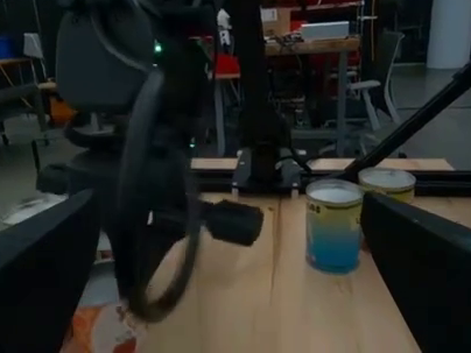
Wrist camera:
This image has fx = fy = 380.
Distance from the fingertips to the can at (335, 195): 37.2 centimetres.
